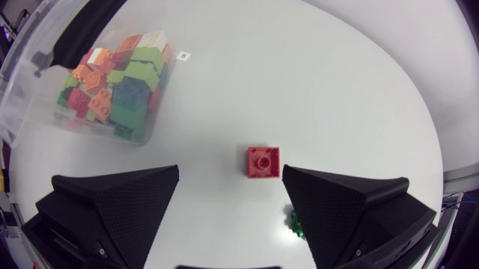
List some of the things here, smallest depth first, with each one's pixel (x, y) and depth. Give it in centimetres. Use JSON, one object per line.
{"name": "green plastic toy piece", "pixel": [296, 227], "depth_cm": 15.7}
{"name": "light green toy brick", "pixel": [147, 72], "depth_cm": 15.8}
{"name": "red toy brick", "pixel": [262, 162], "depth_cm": 16.9}
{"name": "red toy brick", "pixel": [153, 104], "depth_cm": 18.8}
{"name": "orange toy brick", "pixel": [167, 53], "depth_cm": 19.8}

